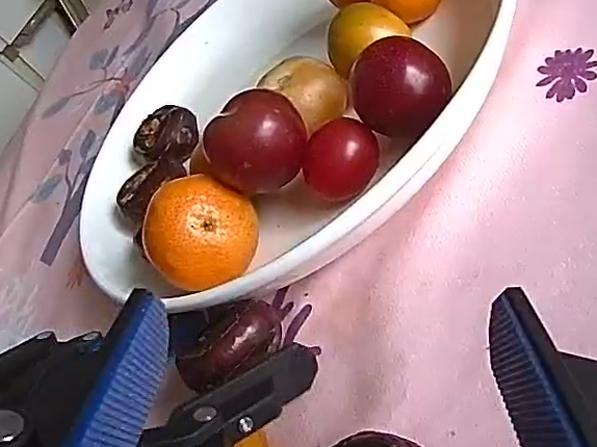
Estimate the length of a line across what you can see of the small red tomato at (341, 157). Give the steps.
Physical size ~ 3.2 cm
Edge pixels: (311, 189), (370, 129)
Apparent size = sqrt((370 - 311)**2 + (189 - 129)**2) = 84 px
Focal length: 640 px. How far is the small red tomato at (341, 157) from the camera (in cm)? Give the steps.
Depth = focal length * physical size / apparent size = 640 * 3.2 / 84 = 24.4 cm
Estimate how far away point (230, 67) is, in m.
0.397
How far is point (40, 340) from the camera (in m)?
0.238
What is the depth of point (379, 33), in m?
0.270
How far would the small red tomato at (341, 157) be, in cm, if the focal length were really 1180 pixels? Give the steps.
Depth = focal length * physical size / apparent size = 1180 * 3.2 / 84 = 45.0 cm
